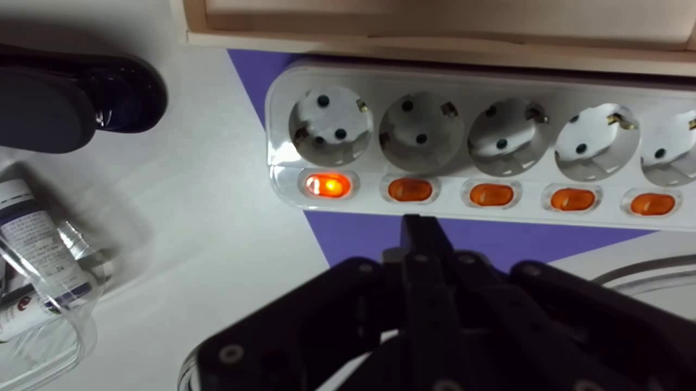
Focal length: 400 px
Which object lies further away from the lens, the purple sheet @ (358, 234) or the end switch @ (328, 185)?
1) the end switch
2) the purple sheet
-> 2
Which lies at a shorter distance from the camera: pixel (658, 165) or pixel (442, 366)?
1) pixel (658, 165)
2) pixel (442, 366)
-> 2
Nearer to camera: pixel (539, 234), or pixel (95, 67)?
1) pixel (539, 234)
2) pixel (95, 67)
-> 2
